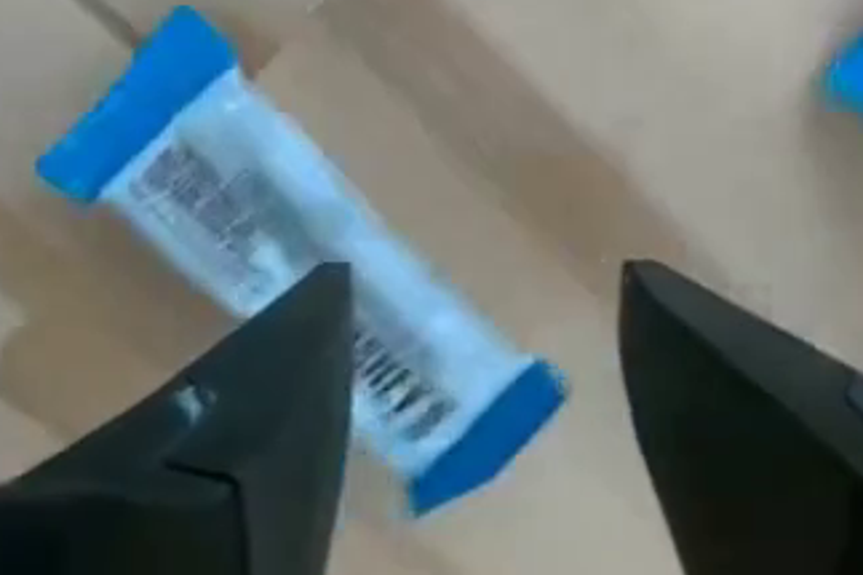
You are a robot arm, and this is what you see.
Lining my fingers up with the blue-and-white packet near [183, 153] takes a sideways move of 4.9 cm left.
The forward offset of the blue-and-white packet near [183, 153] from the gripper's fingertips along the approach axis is 3.3 cm.
